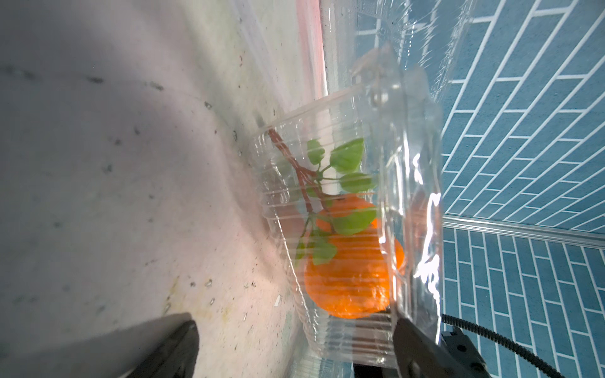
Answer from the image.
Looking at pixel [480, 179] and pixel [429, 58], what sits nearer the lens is pixel [429, 58].
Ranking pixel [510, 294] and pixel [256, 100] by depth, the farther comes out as pixel [510, 294].
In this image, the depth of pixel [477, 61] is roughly 14.7 inches.
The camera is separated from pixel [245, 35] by 4.2 inches.
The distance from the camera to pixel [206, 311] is 4.1 inches.
